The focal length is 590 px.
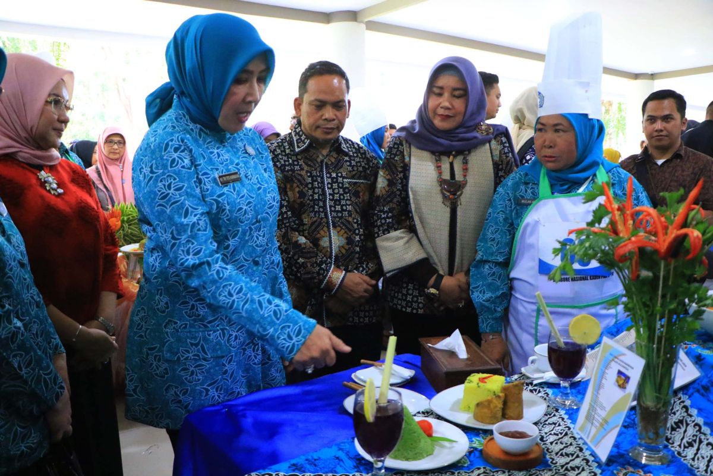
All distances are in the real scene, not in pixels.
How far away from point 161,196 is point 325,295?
95cm

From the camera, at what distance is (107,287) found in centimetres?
193

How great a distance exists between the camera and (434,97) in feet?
7.05

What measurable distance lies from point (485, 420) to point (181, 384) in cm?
75

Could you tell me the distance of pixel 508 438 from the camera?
98 cm

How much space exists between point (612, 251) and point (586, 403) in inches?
11.0

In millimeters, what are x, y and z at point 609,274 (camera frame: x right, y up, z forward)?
(723, -105, 1676)

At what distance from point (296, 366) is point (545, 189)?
0.98 metres

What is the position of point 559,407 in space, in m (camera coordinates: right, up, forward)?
(0.42, -0.35, 1.20)

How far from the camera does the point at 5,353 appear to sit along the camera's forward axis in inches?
47.8

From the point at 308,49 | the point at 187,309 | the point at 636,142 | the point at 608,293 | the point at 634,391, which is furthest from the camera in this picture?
the point at 636,142

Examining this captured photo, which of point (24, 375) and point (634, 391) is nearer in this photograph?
point (634, 391)

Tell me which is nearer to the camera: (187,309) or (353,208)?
(187,309)

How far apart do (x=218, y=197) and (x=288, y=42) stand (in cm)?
717

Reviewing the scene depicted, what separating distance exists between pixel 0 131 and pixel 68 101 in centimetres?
24

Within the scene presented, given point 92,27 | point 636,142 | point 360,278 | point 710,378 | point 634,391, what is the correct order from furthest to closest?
point 636,142, point 92,27, point 360,278, point 710,378, point 634,391

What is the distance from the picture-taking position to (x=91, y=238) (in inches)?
70.6

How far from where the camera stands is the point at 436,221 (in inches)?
81.4

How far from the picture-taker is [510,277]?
6.10 feet

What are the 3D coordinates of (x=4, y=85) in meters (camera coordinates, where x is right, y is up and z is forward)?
(-1.03, 0.45, 1.72)

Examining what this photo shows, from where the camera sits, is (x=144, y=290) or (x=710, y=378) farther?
(x=144, y=290)

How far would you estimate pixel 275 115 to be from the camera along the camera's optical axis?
8.09 metres

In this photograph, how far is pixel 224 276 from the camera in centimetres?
127
